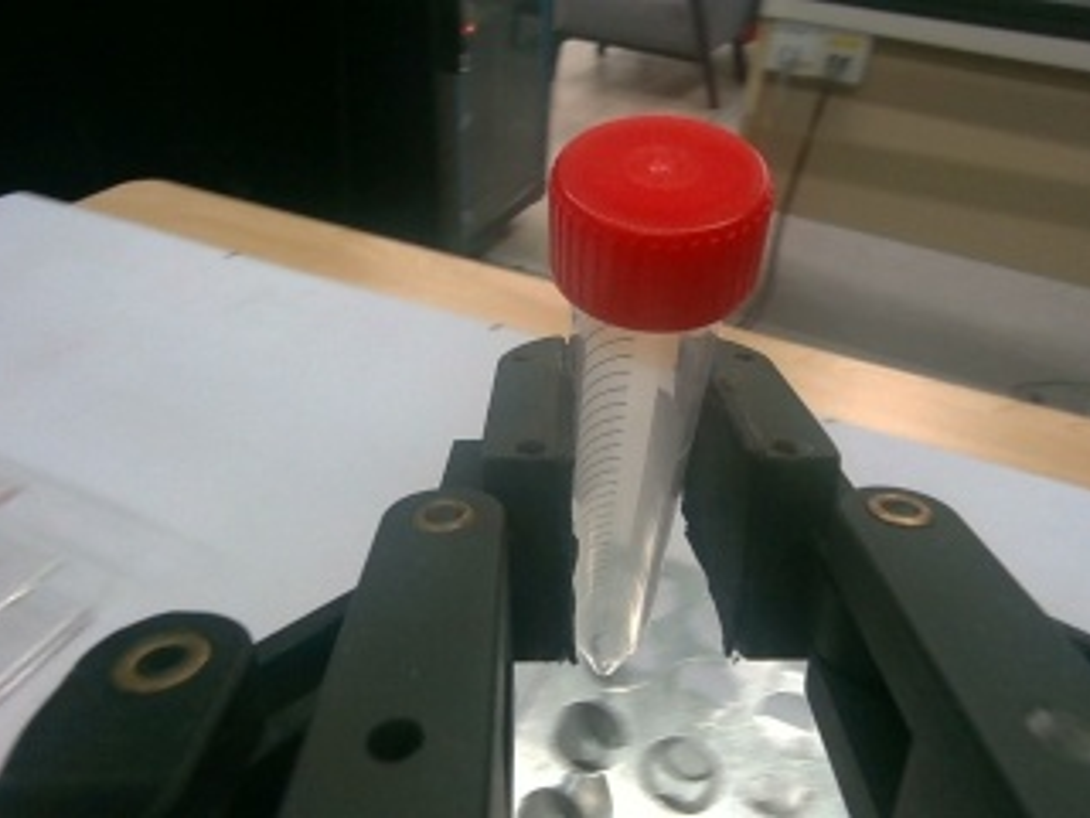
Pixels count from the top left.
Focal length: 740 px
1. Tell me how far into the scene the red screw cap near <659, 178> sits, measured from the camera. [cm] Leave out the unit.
6.3
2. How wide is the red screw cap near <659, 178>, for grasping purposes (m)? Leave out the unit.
0.019
